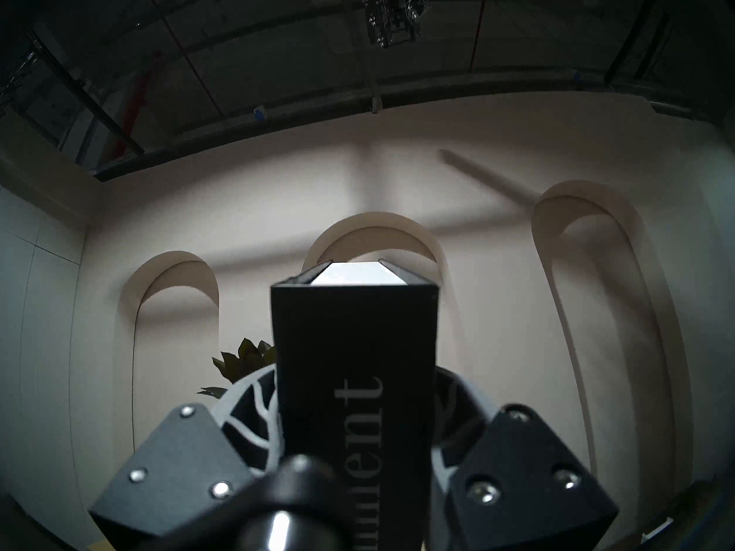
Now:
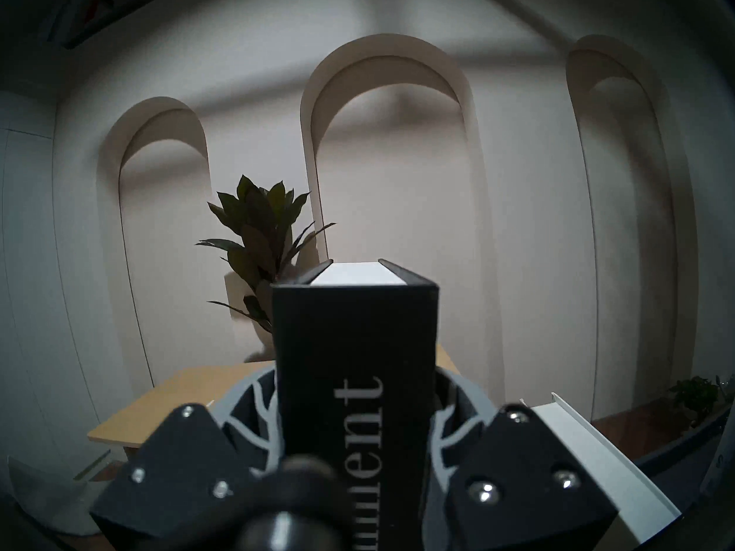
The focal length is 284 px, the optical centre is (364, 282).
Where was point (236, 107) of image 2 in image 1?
[247, 269]
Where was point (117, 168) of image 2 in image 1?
[137, 305]
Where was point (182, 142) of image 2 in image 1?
[197, 290]
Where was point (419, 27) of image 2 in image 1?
[399, 206]
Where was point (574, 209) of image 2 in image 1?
[552, 355]
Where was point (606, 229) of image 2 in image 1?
[590, 365]
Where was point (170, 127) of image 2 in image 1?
[189, 275]
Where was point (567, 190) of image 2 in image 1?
[543, 337]
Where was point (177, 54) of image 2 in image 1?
[200, 215]
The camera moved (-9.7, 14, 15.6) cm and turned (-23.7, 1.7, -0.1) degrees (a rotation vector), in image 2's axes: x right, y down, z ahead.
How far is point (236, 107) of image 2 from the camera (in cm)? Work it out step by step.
In image 1: (247, 269)
Lens distortion: too large to triangulate
Depth ≈ 128.9 cm
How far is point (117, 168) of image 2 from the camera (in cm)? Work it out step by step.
In image 1: (137, 305)
Lens distortion: too large to triangulate
Depth ≈ 153.3 cm
